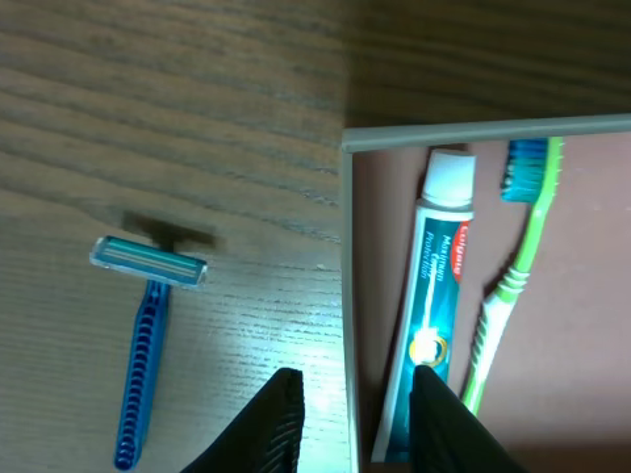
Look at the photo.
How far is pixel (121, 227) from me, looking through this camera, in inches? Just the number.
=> 7.2
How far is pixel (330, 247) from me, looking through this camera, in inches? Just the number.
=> 7.0
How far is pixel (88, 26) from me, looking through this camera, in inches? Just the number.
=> 6.4
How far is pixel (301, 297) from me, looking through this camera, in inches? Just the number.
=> 7.3
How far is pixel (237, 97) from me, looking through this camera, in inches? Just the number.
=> 6.5
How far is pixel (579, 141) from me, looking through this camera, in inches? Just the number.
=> 6.1
